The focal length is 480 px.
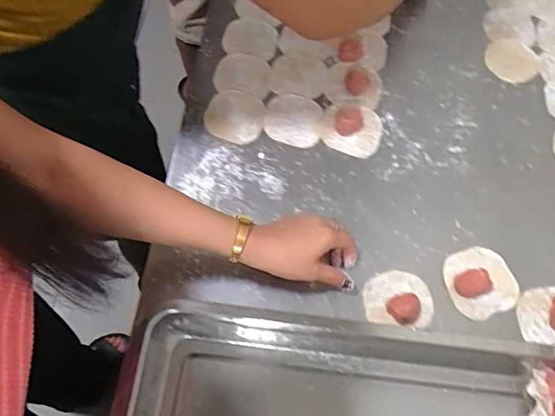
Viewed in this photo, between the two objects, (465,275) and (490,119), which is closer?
(465,275)

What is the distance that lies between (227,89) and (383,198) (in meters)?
0.267

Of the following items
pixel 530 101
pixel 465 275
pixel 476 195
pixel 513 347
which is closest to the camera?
pixel 513 347

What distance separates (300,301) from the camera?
561mm

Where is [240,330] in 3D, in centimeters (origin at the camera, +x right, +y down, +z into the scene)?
(-4.0, 13.4, 52.6)

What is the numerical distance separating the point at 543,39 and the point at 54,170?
2.354ft

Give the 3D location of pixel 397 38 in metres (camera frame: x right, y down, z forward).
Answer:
(0.181, -0.256, 0.731)

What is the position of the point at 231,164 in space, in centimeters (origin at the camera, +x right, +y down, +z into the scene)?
(-6.0, -5.7, 63.3)

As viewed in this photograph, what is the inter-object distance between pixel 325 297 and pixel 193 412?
0.621ft

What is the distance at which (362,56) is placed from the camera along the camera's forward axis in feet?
2.345

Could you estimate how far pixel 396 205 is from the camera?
0.614m

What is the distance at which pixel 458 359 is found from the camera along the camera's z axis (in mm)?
526

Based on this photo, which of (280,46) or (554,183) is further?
(280,46)

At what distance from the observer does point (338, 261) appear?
568 millimetres

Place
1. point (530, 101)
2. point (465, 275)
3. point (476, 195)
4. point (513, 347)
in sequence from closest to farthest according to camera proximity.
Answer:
point (513, 347) → point (465, 275) → point (476, 195) → point (530, 101)

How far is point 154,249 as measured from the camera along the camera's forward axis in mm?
576

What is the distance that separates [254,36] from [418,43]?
0.814 feet

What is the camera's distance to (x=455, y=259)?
58.2 cm

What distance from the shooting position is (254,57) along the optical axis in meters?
0.706

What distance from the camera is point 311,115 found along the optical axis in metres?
0.667

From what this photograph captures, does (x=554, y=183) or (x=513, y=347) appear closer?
(x=513, y=347)

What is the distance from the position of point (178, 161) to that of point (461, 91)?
16.39 inches

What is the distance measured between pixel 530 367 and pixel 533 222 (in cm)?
18.0
